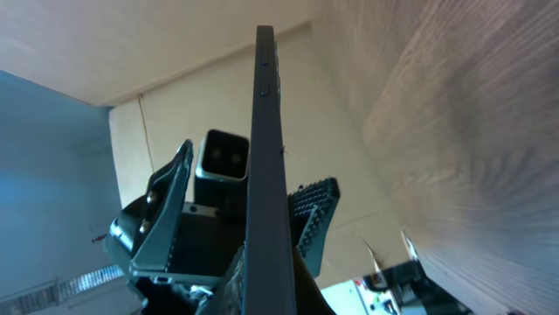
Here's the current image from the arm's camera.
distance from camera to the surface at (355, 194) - 82.5 cm.
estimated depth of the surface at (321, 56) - 90.2 cm.
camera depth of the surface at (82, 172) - 230.6 cm.
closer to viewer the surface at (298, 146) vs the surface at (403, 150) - The surface at (403, 150).
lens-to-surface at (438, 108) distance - 34.6 cm.
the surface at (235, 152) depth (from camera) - 25.7 cm.
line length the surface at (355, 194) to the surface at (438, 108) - 51.0 cm.
